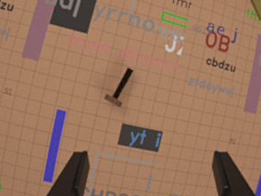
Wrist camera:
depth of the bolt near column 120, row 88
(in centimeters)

23.6

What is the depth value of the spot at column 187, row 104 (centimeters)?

25.6

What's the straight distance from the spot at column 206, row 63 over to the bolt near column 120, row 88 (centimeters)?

8.1

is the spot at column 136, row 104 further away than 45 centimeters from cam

No.

